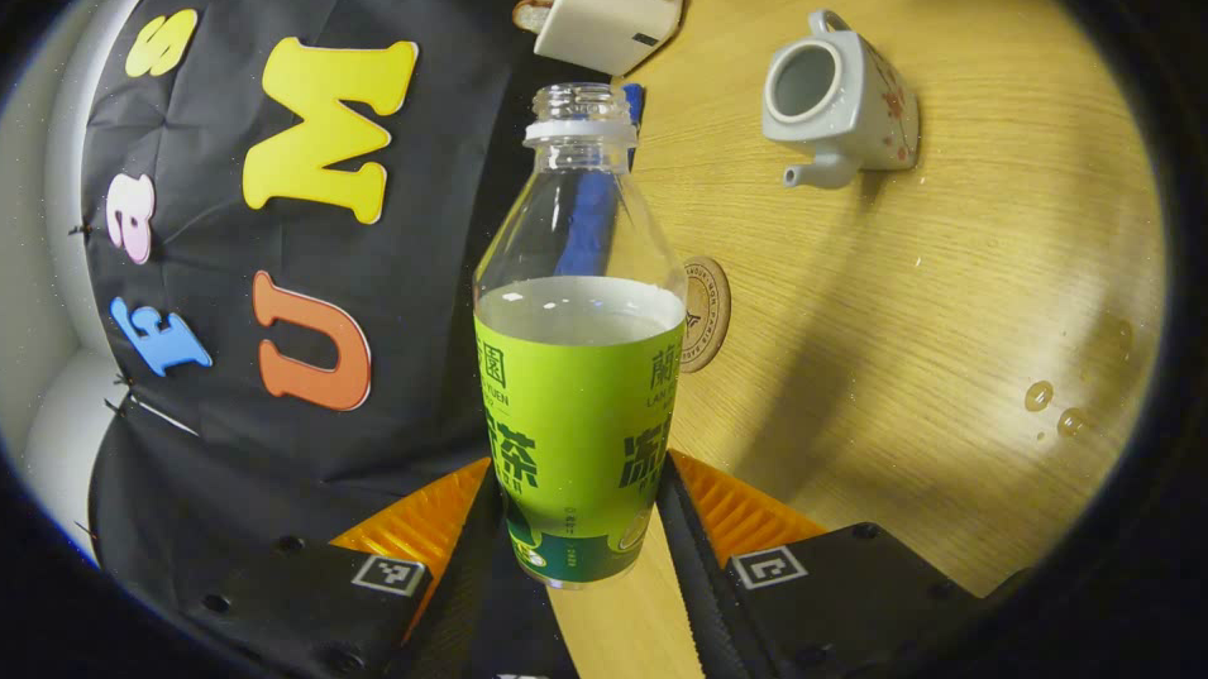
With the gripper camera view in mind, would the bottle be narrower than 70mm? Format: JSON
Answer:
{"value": true}
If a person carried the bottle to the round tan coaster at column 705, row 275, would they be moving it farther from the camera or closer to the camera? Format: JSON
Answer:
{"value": "farther"}
